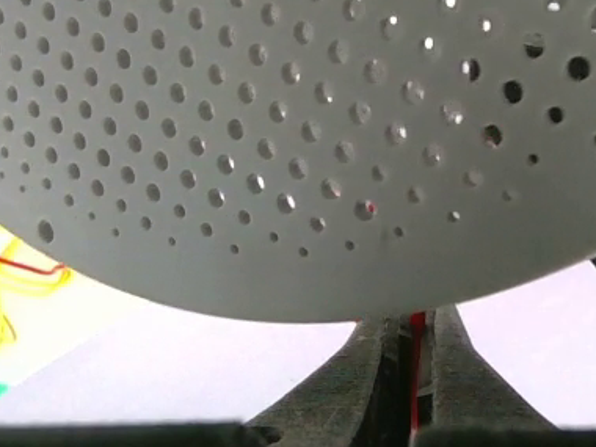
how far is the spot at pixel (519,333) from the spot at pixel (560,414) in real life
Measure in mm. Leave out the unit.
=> 93
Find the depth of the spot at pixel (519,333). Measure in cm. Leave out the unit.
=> 68.8
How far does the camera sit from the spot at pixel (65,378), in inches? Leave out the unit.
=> 28.4
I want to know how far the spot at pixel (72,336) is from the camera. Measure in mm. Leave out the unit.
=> 479
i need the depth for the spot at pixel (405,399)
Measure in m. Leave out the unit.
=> 0.087
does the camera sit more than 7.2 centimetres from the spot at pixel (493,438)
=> no
